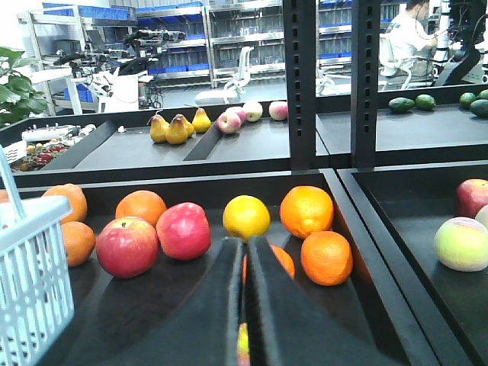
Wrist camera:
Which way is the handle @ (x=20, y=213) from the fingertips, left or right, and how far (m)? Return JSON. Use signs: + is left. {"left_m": 0.227}
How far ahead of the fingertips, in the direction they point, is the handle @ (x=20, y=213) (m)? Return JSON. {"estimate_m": 0.251}
